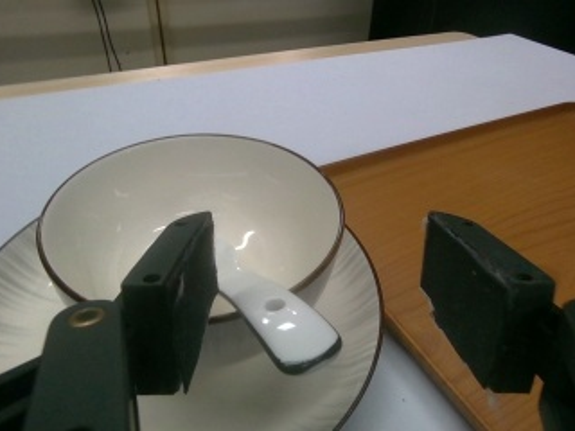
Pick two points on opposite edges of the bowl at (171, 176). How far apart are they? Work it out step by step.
Actual size ≈ 11.3 cm
Edges: (42, 215), (342, 220)
Apparent size = √((342 - 42)² + (220 - 215)²) = 300 px
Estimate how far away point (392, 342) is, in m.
0.192
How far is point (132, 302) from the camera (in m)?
0.068
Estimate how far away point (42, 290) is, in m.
0.188
